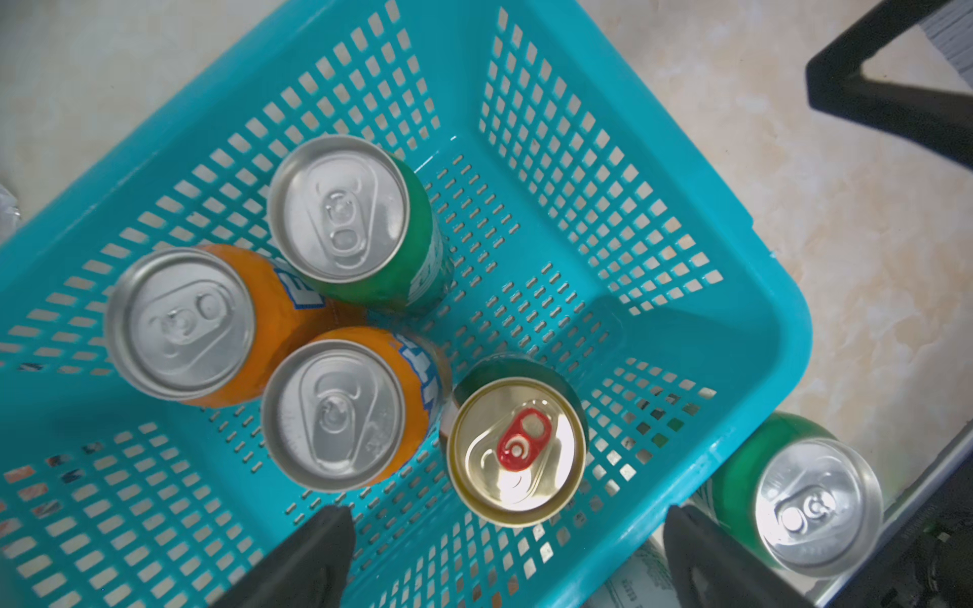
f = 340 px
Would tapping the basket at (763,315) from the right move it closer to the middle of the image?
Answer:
yes
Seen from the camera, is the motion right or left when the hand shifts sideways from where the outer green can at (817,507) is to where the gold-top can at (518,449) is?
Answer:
left
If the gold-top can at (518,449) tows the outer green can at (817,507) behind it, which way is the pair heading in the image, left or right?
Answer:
left
